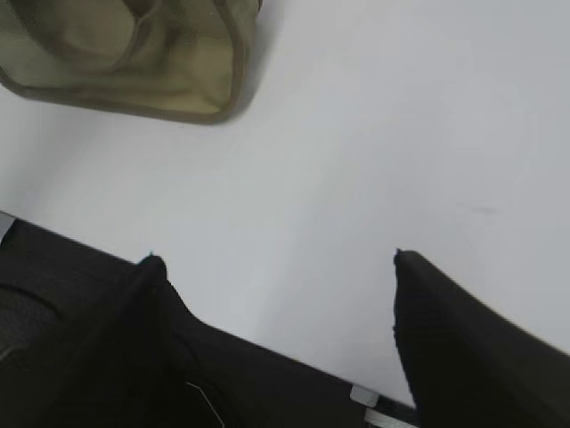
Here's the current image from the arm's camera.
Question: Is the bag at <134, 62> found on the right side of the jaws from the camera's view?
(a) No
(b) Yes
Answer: (a) No

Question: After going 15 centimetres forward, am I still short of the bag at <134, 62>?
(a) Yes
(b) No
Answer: (a) Yes

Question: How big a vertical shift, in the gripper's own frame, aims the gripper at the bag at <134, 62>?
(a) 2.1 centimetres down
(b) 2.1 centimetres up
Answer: (b) 2.1 centimetres up

